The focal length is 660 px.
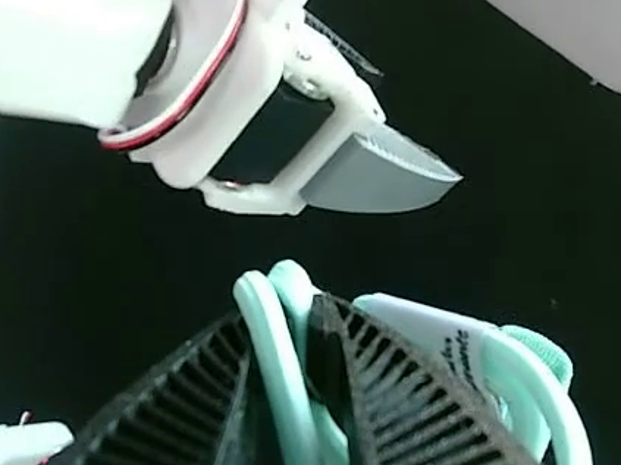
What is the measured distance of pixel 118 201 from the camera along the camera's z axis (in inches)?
20.29

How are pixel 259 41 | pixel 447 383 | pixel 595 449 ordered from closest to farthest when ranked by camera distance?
pixel 447 383 < pixel 259 41 < pixel 595 449

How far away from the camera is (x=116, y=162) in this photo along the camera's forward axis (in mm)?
540

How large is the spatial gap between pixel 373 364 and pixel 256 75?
7.9 cm

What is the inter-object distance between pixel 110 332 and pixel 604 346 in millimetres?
329

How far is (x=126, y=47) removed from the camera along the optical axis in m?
0.140

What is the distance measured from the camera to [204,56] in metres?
0.157

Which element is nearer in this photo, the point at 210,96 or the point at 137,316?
the point at 210,96

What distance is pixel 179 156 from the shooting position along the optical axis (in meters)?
0.168

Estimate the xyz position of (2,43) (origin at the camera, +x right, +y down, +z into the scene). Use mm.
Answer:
(-55, -34, 121)

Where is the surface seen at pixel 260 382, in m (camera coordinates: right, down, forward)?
(-0.009, 0.026, 0.116)

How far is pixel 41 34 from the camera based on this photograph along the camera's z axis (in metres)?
0.125

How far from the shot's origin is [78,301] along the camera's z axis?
1.522 ft

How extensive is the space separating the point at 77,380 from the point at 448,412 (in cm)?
38.0

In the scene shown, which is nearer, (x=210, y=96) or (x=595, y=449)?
(x=210, y=96)

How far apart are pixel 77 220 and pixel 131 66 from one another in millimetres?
387

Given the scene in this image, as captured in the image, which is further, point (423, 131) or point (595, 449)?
point (423, 131)

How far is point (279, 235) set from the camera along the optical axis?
1.623ft

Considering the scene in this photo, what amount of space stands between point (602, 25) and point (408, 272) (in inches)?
11.92

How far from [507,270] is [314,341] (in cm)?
37.9

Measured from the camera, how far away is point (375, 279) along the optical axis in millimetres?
470

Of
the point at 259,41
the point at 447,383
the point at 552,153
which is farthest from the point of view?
the point at 552,153

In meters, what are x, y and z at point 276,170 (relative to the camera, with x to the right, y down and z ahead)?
(-0.009, -0.017, 0.184)
